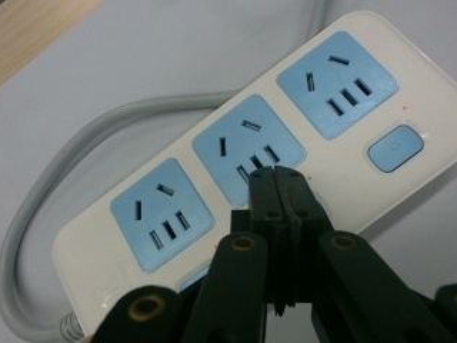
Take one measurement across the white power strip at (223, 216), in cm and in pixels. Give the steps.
Real size ~ 16.3 cm
Opposite edges: (80, 320), (433, 64)
Apparent size = sqrt((433 - 80)**2 + (320 - 64)**2) = 436 px
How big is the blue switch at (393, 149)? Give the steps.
Real size ~ 1.8 cm
Opposite edges: (374, 164), (416, 133)
Apparent size = sqrt((416 - 374)**2 + (164 - 133)**2) = 52 px
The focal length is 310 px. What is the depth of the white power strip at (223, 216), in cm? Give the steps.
Depth = focal length * real size / apparent size = 310 * 16.3 / 436 = 11.6 cm
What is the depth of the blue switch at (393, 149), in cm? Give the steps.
Depth = focal length * real size / apparent size = 310 * 1.8 / 52 = 10.7 cm
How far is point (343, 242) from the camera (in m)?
0.070
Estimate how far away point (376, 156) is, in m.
0.109
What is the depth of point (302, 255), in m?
0.074
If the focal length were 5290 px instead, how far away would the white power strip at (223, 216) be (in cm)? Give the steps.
Depth = focal length * real size / apparent size = 5290 * 16.3 / 436 = 197.8 cm
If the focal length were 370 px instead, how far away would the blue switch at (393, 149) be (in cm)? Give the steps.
Depth = focal length * real size / apparent size = 370 * 1.8 / 52 = 12.8 cm
